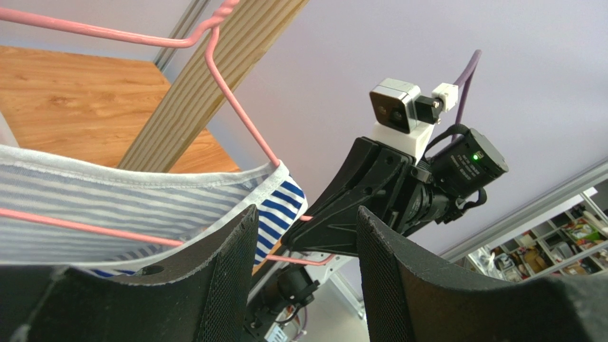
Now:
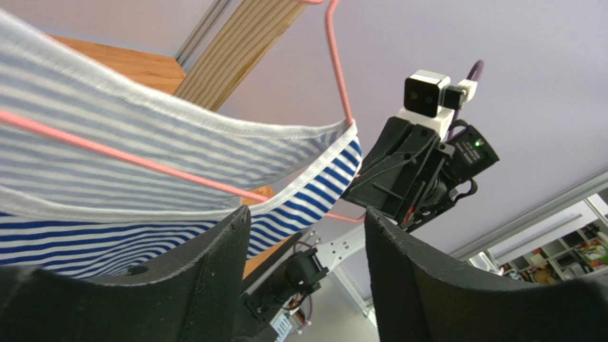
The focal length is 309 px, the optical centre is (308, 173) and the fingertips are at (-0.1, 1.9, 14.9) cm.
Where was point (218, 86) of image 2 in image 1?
[192, 117]
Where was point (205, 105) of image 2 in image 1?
[181, 137]
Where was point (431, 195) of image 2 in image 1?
[424, 214]
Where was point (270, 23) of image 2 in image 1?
[244, 51]
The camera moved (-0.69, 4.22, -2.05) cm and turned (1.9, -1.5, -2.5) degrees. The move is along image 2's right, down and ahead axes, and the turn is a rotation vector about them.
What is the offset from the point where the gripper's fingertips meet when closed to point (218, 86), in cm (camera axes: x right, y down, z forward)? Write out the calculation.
In image 1: (192, 117)
Lens distortion: small
Without the rotation = (192, 117) rotated by (-1.9, 1.5, 2.5) degrees = (204, 123)
Parallax in y = 123 − 86 = 37 px
Pixels from centre = 123 − 173 = -50 px
Depth = (focal length × move down − pixels from centre × move ahead) ÷ parallax = (309 × 4.22 − (-50) × (-2.05)) ÷ 37 = (1303.98 − 102.5) ÷ 37 = 1201.48 ÷ 37 = 32.5 cm
Right of the camera = (x − centre x) × depth ÷ focal length = (218 − 308) × 32.5 ÷ 309 = -9.5 cm
Down from the camera = (y − centre y) × depth ÷ focal length = (86 − 173) × 32.5 ÷ 309 = -9.2 cm
Offset = (right, down, depth) − fingertips = (-9.5, -9.2, 32.5) − (-0.1, 1.9, 14.9) = (-9.4, -11.1, 17.6) cm
If I closed now, would that point be between the fingertips? no
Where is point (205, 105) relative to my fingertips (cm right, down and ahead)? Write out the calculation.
In image 1: (181, 137)
Lens distortion: small
Without the rotation = (181, 137) rotated by (-1.9, 1.5, 2.5) degrees = (192, 142)
Parallax in y = 142 − 105 = 37 px
Pixels from centre = 142 − 173 = -31 px
Depth = (focal length × move down − pixels from centre × move ahead) ÷ parallax = (309 × 4.22 − (-31) × (-2.05)) ÷ 37 = (1303.98 − 63.55) ÷ 37 = 1240.43 ÷ 37 = 33.5 cm
Right of the camera = (x − centre x) × depth ÷ focal length = (205 − 308) × 33.5 ÷ 309 = -11.2 cm
Down from the camera = (y − centre y) × depth ÷ focal length = (105 − 173) × 33.5 ÷ 309 = -7.4 cm
Offset = (right, down, depth) − fingertips = (-11.2, -7.4, 33.5) − (-0.1, 1.9, 14.9) = (-11.1, -9.3, 18.6) cm
If I closed now, would that point be between the fingertips? no
